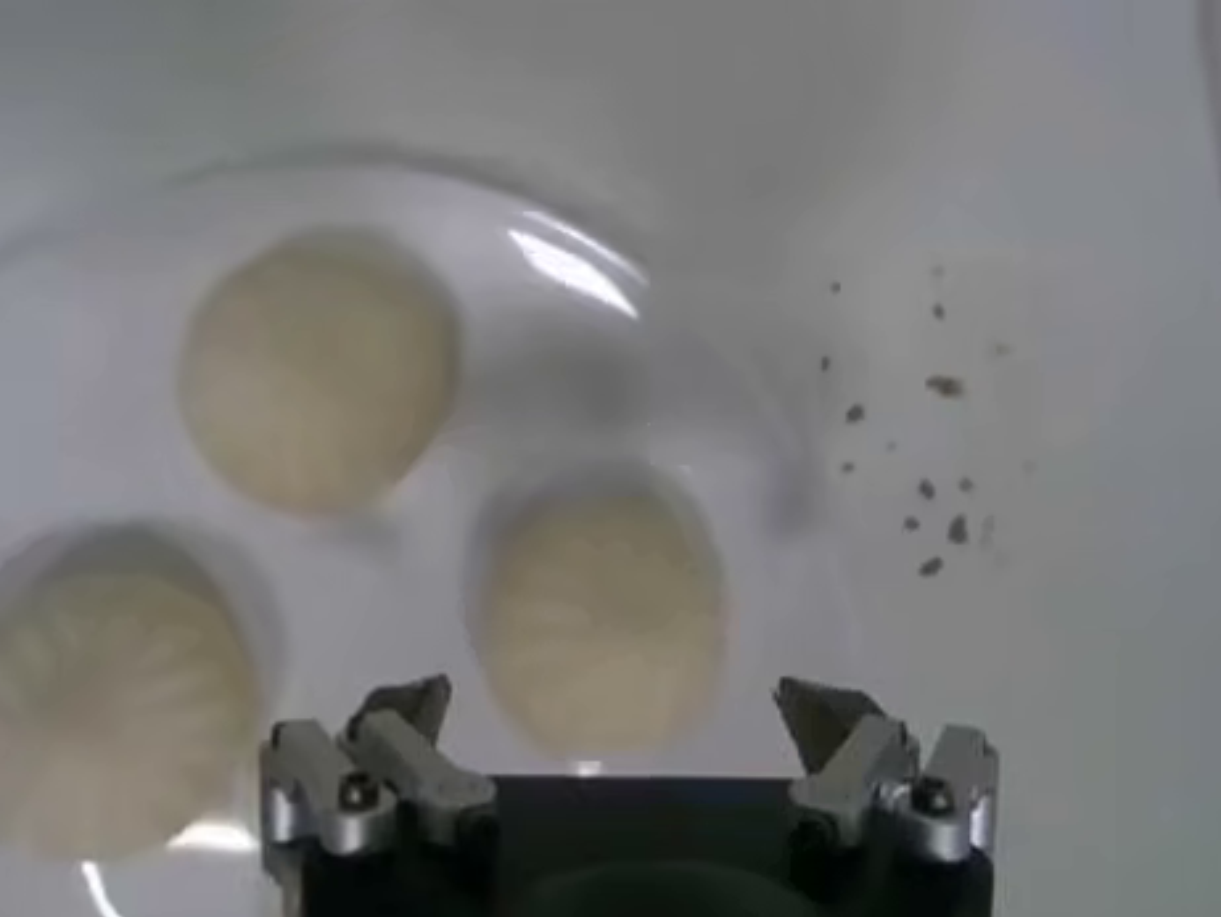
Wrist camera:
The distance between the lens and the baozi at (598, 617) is 28.9 centimetres.
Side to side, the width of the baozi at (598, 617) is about 8.2 centimetres.
